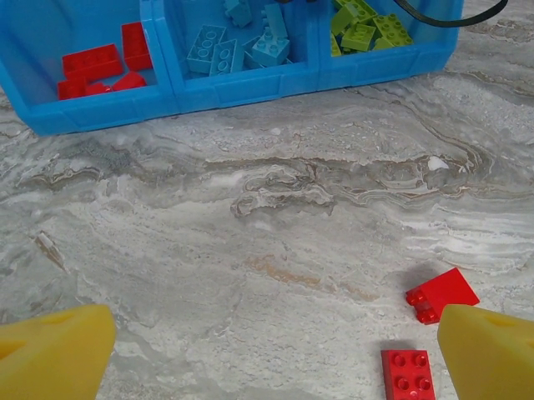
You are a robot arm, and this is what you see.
[request] What is the Euclidean distance from the gripper fingertips to the red lego at <449, 287>?
[reply] about 230 mm
